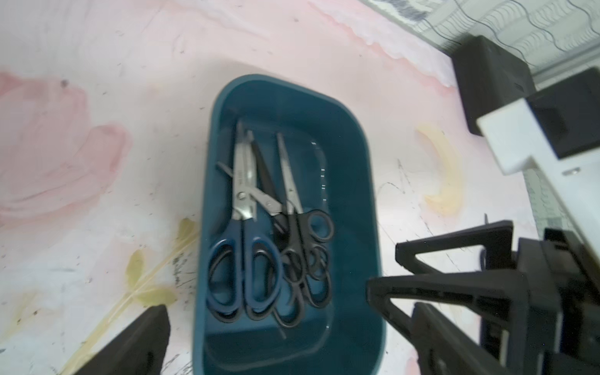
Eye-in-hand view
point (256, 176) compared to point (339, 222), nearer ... point (256, 176)
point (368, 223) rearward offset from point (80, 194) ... 3 in
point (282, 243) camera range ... 11 in
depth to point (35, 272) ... 7 in
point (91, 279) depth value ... 8 in
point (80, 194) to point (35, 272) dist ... 2 in
